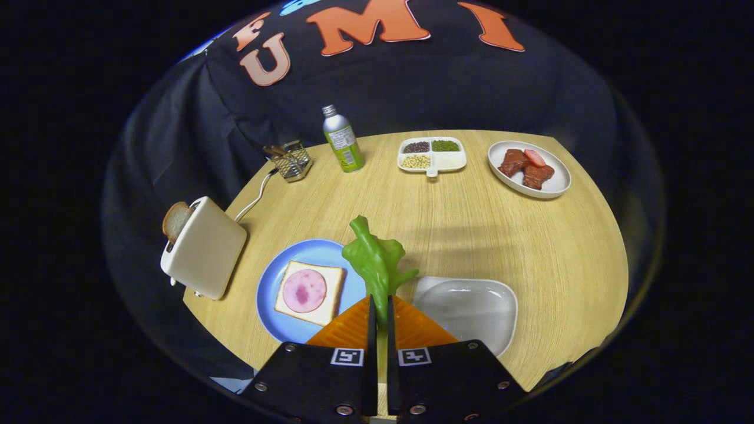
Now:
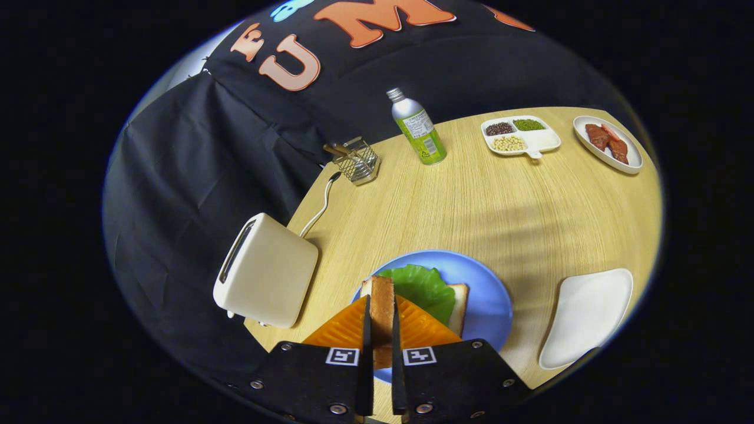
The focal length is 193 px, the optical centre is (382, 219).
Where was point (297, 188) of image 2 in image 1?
[241, 177]
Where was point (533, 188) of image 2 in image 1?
[420, 201]
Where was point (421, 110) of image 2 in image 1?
[347, 126]
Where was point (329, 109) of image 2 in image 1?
[285, 107]
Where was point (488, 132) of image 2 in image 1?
[405, 149]
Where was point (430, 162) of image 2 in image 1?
[348, 170]
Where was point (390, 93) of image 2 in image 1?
[325, 109]
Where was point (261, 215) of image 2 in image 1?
[205, 198]
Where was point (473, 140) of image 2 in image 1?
[391, 155]
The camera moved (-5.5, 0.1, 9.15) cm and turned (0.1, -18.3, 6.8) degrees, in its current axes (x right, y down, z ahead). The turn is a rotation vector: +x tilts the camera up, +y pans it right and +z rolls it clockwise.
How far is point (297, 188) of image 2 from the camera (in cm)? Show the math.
Same point in image 1: (241, 177)
Lens distortion: too large to triangulate
Depth ≈ 99.8 cm
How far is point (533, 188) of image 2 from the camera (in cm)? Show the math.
Same point in image 1: (420, 201)
Lens distortion: too large to triangulate
Depth ≈ 22.9 cm
